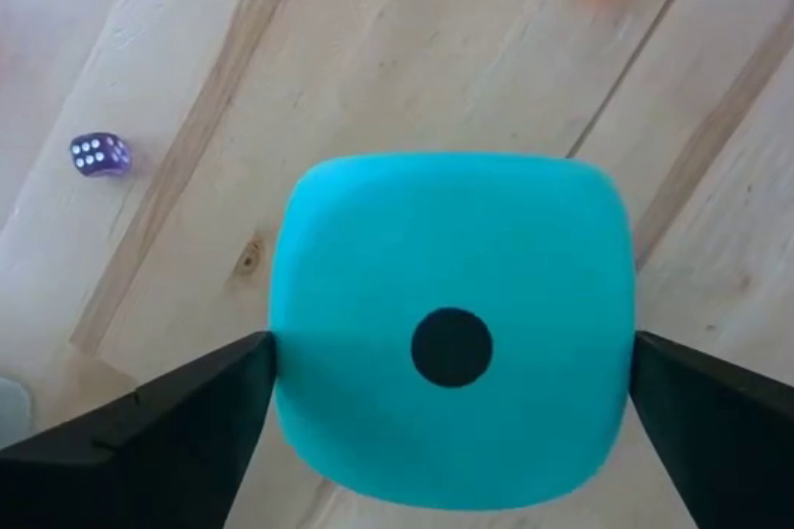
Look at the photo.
Input: Suppose the robot spins its wrist half a turn around the camera's viewing axis. Would the tiny purple die @ x=99, y=150 then appear right or left of the teal die @ x=452, y=281?
Output: right
Input: If the teal die @ x=452, y=281 were nudged slightly to the right in the image, would the gap between it and the tiny purple die @ x=99, y=150 in the photo shrink?
Output: no
